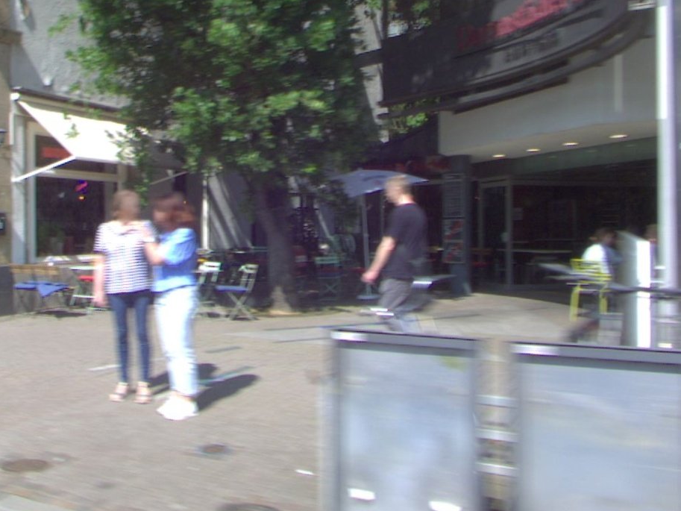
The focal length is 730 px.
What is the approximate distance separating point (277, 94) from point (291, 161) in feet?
4.14

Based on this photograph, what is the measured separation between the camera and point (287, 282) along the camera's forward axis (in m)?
11.9

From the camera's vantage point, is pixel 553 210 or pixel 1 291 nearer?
pixel 1 291

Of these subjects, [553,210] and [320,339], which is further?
[553,210]

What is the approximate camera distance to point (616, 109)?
34.1ft

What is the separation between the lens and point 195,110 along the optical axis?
968cm

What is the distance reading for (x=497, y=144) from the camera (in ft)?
41.6

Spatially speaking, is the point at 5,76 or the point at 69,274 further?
the point at 69,274

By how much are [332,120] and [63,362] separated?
5.89m

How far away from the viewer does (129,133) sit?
11.7 metres

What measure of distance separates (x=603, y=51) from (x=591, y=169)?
6848mm

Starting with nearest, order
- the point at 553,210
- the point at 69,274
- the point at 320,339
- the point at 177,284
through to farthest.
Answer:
1. the point at 177,284
2. the point at 320,339
3. the point at 69,274
4. the point at 553,210

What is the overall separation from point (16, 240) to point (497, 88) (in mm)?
7925

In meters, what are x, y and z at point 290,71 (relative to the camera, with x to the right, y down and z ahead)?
(-0.71, -2.45, 10.12)

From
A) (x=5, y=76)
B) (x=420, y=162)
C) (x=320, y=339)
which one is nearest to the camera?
(x=320, y=339)

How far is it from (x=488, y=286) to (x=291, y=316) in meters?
6.18

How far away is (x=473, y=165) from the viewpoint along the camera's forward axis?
1623cm

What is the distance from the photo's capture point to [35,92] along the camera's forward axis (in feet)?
37.0

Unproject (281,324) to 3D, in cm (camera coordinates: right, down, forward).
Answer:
(-84, 92, 1021)

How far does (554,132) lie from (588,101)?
0.75m

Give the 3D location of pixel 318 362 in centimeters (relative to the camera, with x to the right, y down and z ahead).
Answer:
(-24, 104, 755)

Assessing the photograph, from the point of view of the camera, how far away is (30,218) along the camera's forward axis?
37.1 ft

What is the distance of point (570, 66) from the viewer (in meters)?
10.9
